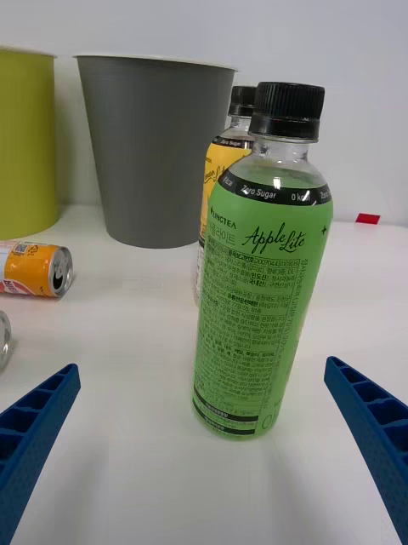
[request] What's the z-distance of the light green bin at <26, 140> from the camera (meters)? Round it. Use a full sentence.
[reply] The light green bin at <26, 140> sits 0.42m from the camera.
[request] Quick one: depth of the green plastic bottle at <260, 298> (meters)? Round it. Use a full sentence.
[reply] The green plastic bottle at <260, 298> has a depth from the camera of 0.16m.
[request] distance from camera to the yellow bottle at <219, 161> (meters)? Round it. Use a full sentence.
[reply] From where the picture was taken, the yellow bottle at <219, 161> is about 0.27m away.
[request] what is distance of the surface at <246, 461> to the camera
Use meters. Round it. Use a full sentence.
[reply] The estimated depth of the surface at <246, 461> from the camera is 0.21m.
[request] What is the depth value of the gray bin at <152, 149> (meters)? Round it. Use a full sentence.
[reply] Looking through the camera, the gray bin at <152, 149> is about 0.39m away.
[request] How far would I have to move to get from the surface at <352, 444> to the light green bin at <26, 140> in a straight line (meters)? Round it. Use a full sentence.
[reply] Measured point to point, the surface at <352, 444> and the light green bin at <26, 140> are 0.47m apart.
